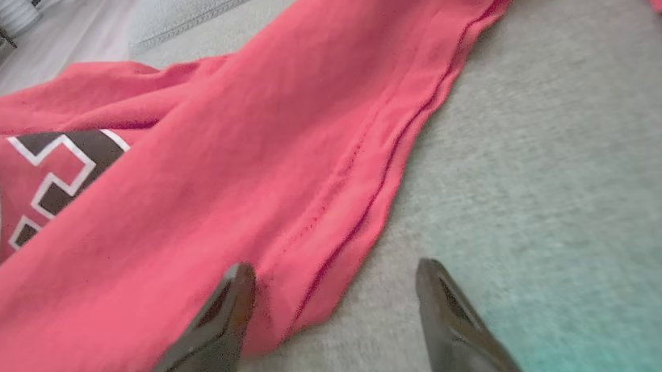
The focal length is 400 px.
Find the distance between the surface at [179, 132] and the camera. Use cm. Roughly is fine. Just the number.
13

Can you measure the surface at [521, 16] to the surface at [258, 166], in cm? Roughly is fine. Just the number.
11

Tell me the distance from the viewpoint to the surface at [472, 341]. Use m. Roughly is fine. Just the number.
0.07

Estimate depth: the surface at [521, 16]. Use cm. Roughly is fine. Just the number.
15

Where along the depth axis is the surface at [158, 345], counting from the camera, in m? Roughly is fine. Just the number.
0.10

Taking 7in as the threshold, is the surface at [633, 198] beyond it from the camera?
no

